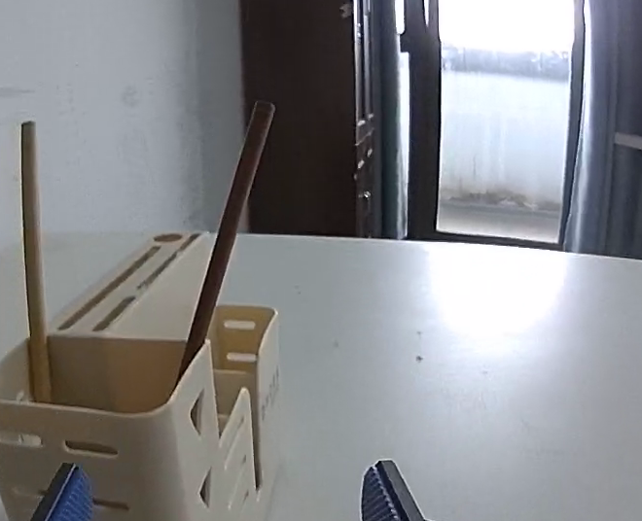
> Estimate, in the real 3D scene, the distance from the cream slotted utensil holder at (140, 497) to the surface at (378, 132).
8.7 feet
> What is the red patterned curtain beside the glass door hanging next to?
The curtain is plain blue-grey, not red patterned.
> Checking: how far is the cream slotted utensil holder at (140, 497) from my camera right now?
0.6 feet
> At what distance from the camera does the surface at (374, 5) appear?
8.2 feet
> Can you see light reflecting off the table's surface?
Yes, there is a bright reflection on the table.
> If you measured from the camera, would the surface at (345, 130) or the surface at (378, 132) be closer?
The surface at (345, 130)
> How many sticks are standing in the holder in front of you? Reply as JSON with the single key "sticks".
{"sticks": 2}
